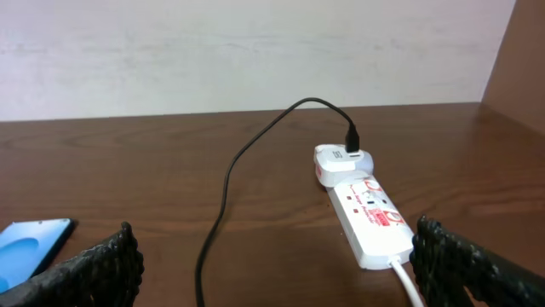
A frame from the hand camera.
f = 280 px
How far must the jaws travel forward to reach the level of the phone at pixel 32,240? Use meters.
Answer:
Looks like 0.161 m.
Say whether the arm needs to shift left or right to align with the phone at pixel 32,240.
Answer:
Left, judging by the image.
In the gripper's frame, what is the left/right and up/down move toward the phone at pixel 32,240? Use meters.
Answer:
You'd move 0.263 m to the left and 0.142 m down.
